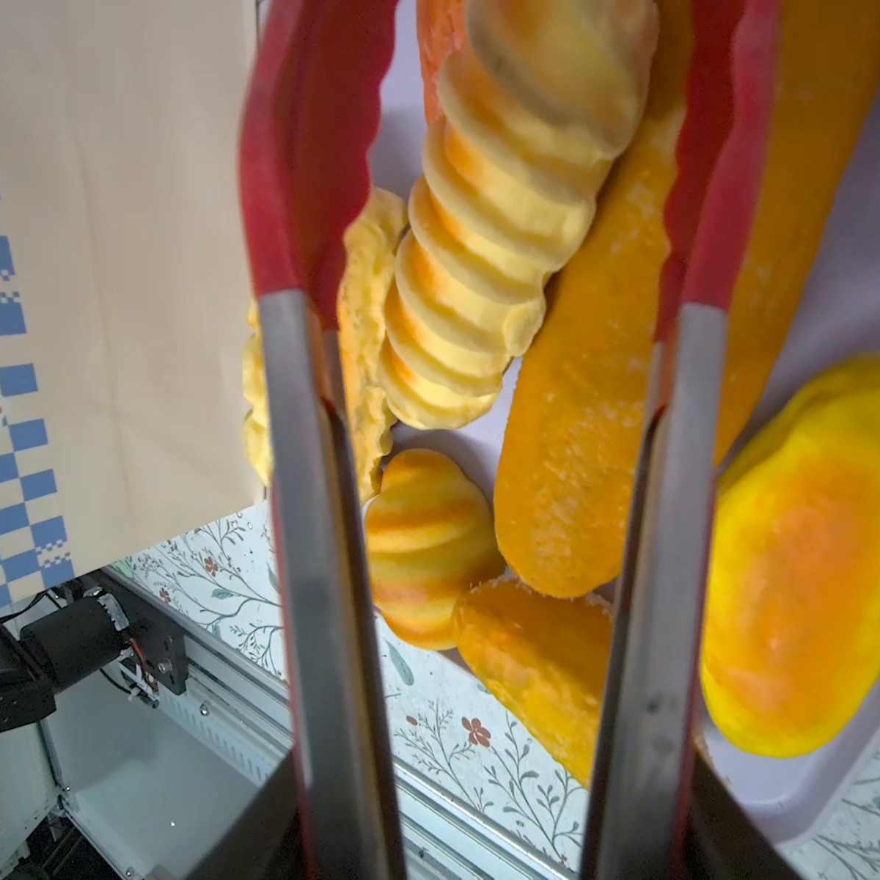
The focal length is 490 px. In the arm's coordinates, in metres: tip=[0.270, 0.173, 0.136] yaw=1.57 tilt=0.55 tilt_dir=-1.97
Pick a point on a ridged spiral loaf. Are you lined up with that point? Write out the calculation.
Ridged spiral loaf: at (504, 228)
Spot straight below the gripper: (595, 551)
Error right in the picture ≈ -0.023 m
Error up in the picture ≈ 0.086 m
Picture right, in the arm's axes = (cos(yaw), sin(yaw)) = (cos(1.57), sin(1.57)) = (0.001, 1.000)
Picture up, in the arm's axes = (-sin(yaw), cos(yaw)) = (-1.000, 0.001)
Move = error right * picture right + error up * picture up = -0.023 * (0.001, 1.000) + 0.086 * (-1.000, 0.001) = (-0.086, -0.023) m
Goal = tip + move = (0.270, 0.173) + (-0.086, -0.023) = (0.184, 0.150) m
Length of the move = sqrt((-0.086)^2 + (-0.023)^2) = 0.089 m
Lined up (within 0.02 m)? 0.089 >= 0.02, so no
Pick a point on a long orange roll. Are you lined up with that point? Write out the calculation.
Long orange roll: at (581, 426)
Spot straight below the gripper: (595, 551)
Error right in the picture ≈ -0.005 m
Error up in the picture ≈ 0.037 m
Picture right, in the arm's axes = (cos(yaw), sin(yaw)) = (cos(1.57), sin(1.57)) = (0.001, 1.000)
Picture up, in the arm's axes = (-sin(yaw), cos(yaw)) = (-1.000, 0.001)
Move = error right * picture right + error up * picture up = -0.005 * (0.001, 1.000) + 0.037 * (-1.000, 0.001) = (-0.037, -0.005) m
Goal = tip + move = (0.270, 0.173) + (-0.037, -0.005) = (0.233, 0.168) m
Length of the move = sqrt((-0.037)^2 + (-0.005)^2) = 0.037 m
Lined up (within 0.02 m)? 0.037 >= 0.02, so no
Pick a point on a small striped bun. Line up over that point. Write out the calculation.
Small striped bun: at (428, 541)
Spot straight below the gripper: (595, 551)
Error right in the picture ≈ -0.077 m
Error up in the picture ≈ -0.024 m (as if seen from straight overhead; perspective puts the point's pixel above the landing spot)
Picture right, in the arm's axes = (cos(yaw), sin(yaw)) = (cos(1.57), sin(1.57)) = (0.001, 1.000)
Picture up, in the arm's axes = (-sin(yaw), cos(yaw)) = (-1.000, 0.001)
Move = error right * picture right + error up * picture up = -0.077 * (0.001, 1.000) + (-0.024) * (-1.000, 0.001) = (0.024, -0.077) m
Goal = tip + move = (0.270, 0.173) + (0.024, -0.077) = (0.294, 0.096) m
Length of the move = sqrt(0.024^2 + (-0.077)^2) = 0.081 m
Lined up already (within 0.02 m)? 0.081 >= 0.02, so no
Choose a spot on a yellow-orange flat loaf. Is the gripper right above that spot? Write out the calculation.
Yellow-orange flat loaf: at (824, 548)
Spot straight below the gripper: (595, 551)
Error right in the picture ≈ 0.059 m
Error up in the picture ≈ 0.008 m
Picture right, in the arm's axes = (cos(yaw), sin(yaw)) = (cos(1.57), sin(1.57)) = (0.001, 1.000)
Picture up, in the arm's axes = (-sin(yaw), cos(yaw)) = (-1.000, 0.001)
Move = error right * picture right + error up * picture up = 0.059 * (0.001, 1.000) + 0.008 * (-1.000, 0.001) = (-0.008, 0.059) m
Goal = tip + move = (0.270, 0.173) + (-0.008, 0.059) = (0.262, 0.232) m
Length of the move = sqrt((-0.008)^2 + 0.059^2) = 0.060 m
Lined up (within 0.02 m)? 0.060 >= 0.02, so no
